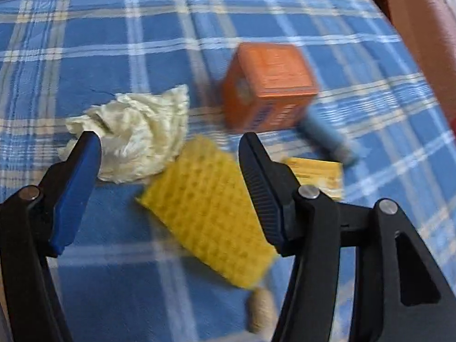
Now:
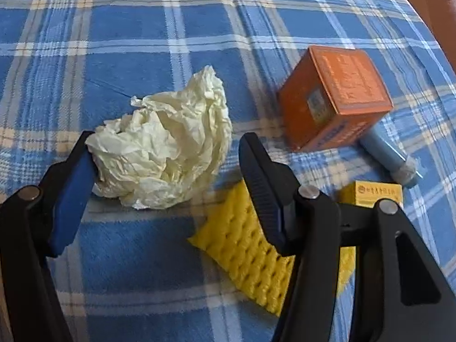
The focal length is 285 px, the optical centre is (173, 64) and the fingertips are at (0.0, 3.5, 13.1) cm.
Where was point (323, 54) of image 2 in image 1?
[251, 48]
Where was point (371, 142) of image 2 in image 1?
[309, 125]
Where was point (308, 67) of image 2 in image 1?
[237, 60]
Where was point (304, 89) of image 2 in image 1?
[235, 79]
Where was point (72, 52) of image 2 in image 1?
[50, 57]
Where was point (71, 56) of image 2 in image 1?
[49, 60]
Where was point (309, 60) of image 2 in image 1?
[238, 54]
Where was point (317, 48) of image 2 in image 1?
[247, 44]
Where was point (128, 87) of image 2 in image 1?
[94, 83]
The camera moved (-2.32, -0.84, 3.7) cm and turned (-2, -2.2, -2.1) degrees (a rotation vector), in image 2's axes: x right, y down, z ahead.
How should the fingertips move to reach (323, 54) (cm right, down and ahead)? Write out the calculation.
In image 1: (251, 48)
Lens distortion: too large to triangulate
Depth ≈ 13.7 cm
Right of the camera ≈ 8.1 cm
Down from the camera ≈ -0.5 cm
From the fingertips = (right, down, depth) − fingertips = (8.1, -0.5, 13.7) − (0.0, 3.5, 13.1) = (8.1, -4.0, 0.6) cm
Is that point where the fingertips would close? no
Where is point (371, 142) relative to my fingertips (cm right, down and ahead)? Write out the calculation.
In image 1: (309, 125)
Lens distortion: too large to triangulate
Depth ≈ 14.1 cm
Right of the camera ≈ 12.4 cm
Down from the camera ≈ 4.9 cm
From the fingertips = (right, down, depth) − fingertips = (12.4, 4.9, 14.1) − (0.0, 3.5, 13.1) = (12.4, 1.4, 1.0) cm
Is that point where the fingertips would close? no
